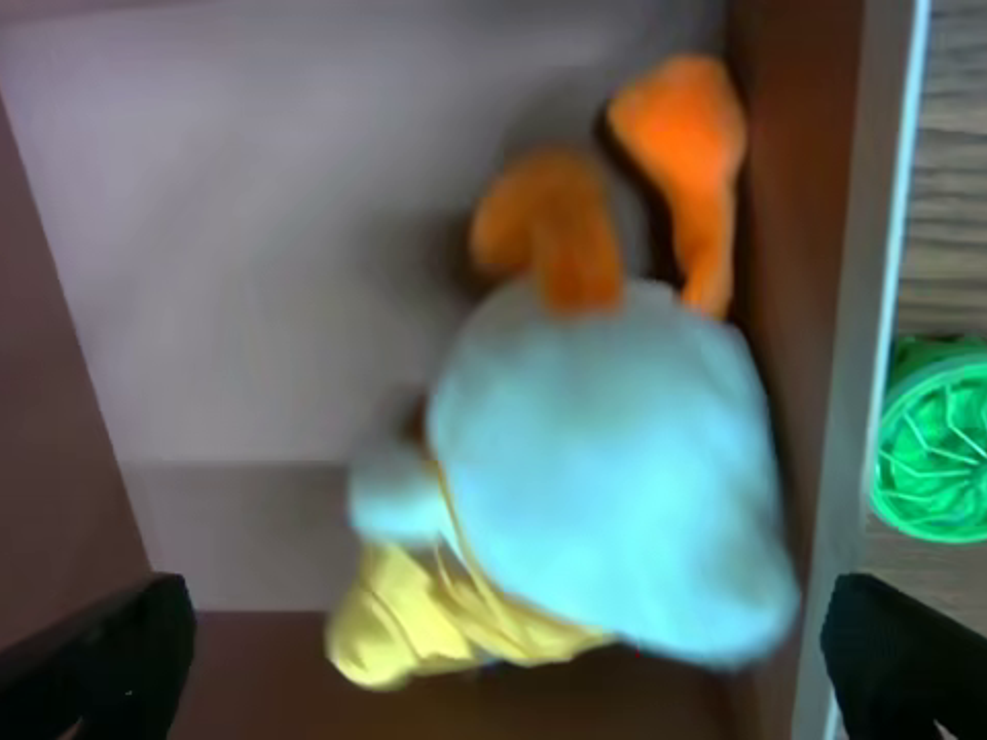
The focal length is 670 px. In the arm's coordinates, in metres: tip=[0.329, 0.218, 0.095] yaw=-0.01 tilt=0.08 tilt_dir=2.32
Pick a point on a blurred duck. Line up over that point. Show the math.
Blurred duck: pixel (607, 473)
Going straight down, the gripper lands at: (508, 482)
Gap right in the picture ≈ 0.018 m
Gap up in the picture ≈ 0.003 m
Picture right, in the arm's axes = (cos(yaw), sin(yaw)) = (cos(-0.01), sin(-0.01)) = (1.000, -0.010)
Picture up, in the arm's axes = (-sin(yaw), cos(yaw)) = (0.010, 1.000)
Move = gap right × picture right + gap up × picture up = 0.018 × (1.000, -0.010) + 0.003 × (0.010, 1.000) = (0.018, 0.003) m
New position = tip + move = (0.329, 0.218) + (0.018, 0.003) = (0.347, 0.221) m
Length of the move = √(0.018² + 0.003²) = 0.018 m
Lined up before the move (within 0.02 m)? 0.018 < 0.02, so yes
